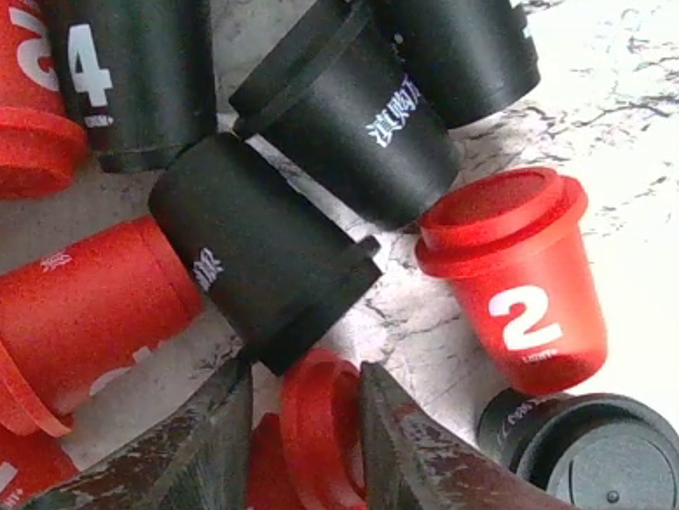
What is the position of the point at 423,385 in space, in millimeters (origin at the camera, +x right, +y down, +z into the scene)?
(20, 31, 164)

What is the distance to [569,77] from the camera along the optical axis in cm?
16.6

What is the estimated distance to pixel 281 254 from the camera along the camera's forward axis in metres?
0.129

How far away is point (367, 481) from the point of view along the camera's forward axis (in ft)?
0.421

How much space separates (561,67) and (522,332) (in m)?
0.066

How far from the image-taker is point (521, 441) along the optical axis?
135mm

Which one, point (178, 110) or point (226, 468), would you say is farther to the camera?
point (178, 110)

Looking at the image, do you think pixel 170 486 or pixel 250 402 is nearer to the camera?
pixel 170 486

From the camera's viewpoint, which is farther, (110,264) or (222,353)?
(222,353)

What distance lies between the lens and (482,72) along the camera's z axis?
0.139m

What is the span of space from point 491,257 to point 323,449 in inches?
1.96

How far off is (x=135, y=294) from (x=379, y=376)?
4.9 centimetres

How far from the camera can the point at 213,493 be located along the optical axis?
0.320 feet

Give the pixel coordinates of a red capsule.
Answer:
[309, 456]

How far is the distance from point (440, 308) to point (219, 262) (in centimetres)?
5.9

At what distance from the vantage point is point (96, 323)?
0.126 m

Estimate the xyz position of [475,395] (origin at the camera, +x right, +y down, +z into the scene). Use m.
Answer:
(0.033, 0.034, 0.166)

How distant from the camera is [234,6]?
0.505 ft
